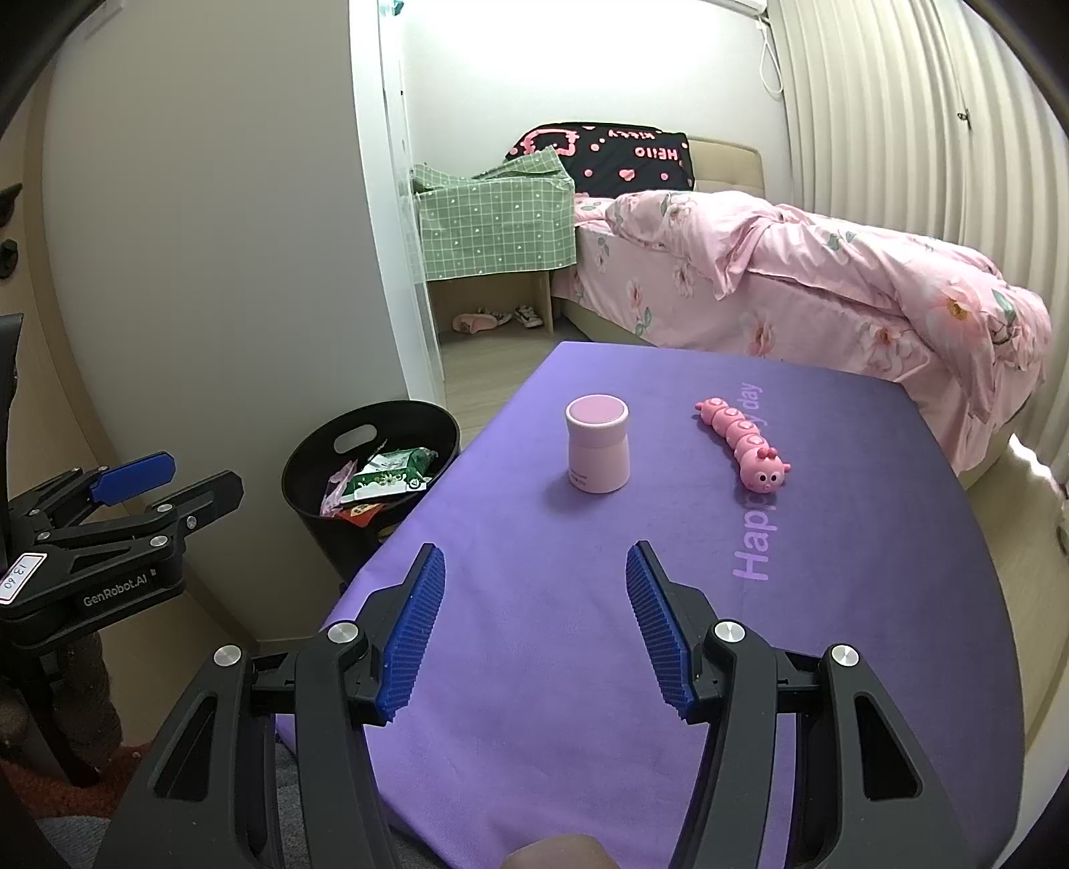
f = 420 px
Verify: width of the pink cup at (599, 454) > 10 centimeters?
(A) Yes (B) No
(B)
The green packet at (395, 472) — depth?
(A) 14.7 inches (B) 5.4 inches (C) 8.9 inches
(A)
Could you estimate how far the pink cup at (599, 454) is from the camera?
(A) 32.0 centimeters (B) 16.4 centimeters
(A)
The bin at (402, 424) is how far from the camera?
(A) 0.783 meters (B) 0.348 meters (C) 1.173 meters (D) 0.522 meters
(D)
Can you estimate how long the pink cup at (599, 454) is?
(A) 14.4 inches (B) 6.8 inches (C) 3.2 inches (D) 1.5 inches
(C)
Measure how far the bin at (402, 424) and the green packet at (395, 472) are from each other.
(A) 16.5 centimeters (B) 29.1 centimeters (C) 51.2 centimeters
(A)
